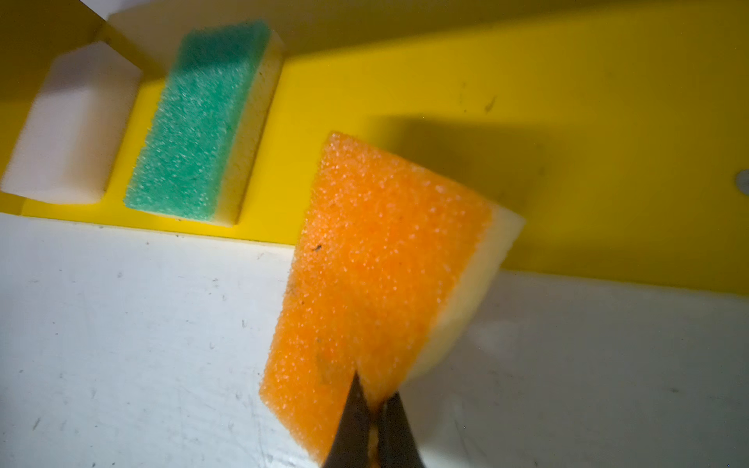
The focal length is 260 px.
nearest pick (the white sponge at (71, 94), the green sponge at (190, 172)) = The green sponge
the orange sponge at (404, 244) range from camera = 0.080 m
